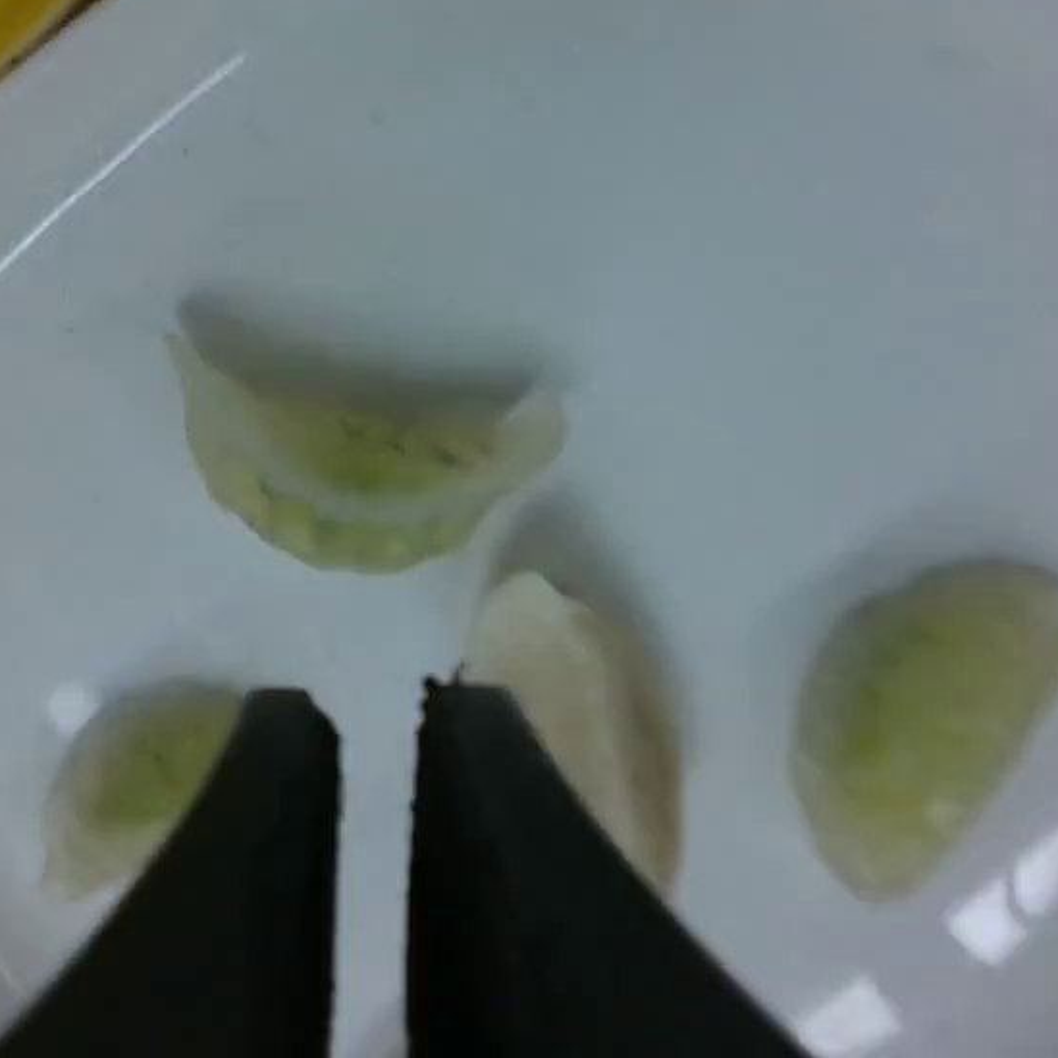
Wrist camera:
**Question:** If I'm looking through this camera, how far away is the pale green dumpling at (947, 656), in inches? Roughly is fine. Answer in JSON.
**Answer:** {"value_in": 10}

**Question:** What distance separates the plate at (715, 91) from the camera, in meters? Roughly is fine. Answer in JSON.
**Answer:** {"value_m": 0.25}

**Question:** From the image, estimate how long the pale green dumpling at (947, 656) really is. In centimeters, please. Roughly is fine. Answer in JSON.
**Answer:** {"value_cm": 5}

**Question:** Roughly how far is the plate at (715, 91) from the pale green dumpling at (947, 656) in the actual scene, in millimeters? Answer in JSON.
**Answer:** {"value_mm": 92}

